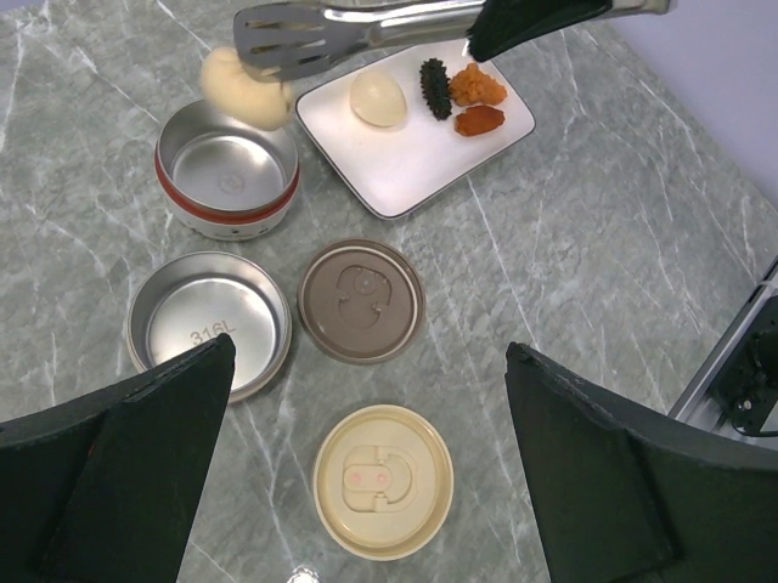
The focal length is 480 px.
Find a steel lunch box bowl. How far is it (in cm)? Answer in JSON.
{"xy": [227, 175], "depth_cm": 43.0}
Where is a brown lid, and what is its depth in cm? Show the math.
Location: (360, 296)
Edge pixels: (305, 273), (418, 330)
Span in pixels = √((418 − 305)² + (330 − 273)²) = 127 px
Real span ≈ 11.5 cm
Depth = focal length × real span / span in pixels = 480 × 11.5 / 127 = 43.5 cm
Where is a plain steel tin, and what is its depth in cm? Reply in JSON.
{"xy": [201, 296], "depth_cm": 38.8}
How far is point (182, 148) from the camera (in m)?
0.408
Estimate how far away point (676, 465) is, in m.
0.061
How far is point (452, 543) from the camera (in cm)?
39.7
